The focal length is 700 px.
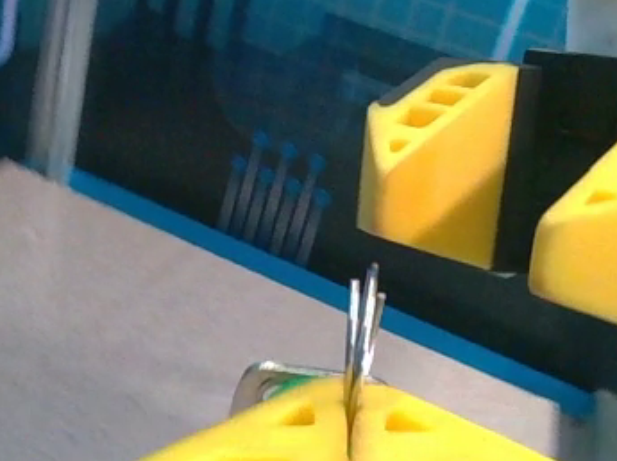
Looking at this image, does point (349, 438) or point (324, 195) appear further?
point (324, 195)

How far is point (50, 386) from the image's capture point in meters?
0.57

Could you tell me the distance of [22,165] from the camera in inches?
35.45

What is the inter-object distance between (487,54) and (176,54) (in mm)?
368

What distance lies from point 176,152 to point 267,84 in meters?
0.16

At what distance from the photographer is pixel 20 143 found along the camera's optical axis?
2.901 feet

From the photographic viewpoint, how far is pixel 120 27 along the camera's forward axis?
2.761 feet

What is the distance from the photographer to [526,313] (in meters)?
0.77

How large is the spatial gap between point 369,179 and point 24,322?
0.55m

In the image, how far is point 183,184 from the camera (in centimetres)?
88.5

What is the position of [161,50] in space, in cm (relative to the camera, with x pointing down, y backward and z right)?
(-21.7, -83.2, -17.6)

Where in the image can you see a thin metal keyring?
[365, 333]

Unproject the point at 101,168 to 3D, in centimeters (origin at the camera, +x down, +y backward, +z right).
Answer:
(-8.3, -92.7, -27.3)

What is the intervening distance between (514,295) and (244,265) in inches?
12.37

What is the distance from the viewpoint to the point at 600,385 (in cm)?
76.6

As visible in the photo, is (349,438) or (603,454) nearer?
(349,438)

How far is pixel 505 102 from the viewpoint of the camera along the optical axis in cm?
18.0

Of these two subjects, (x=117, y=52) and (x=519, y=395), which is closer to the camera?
(x=519, y=395)
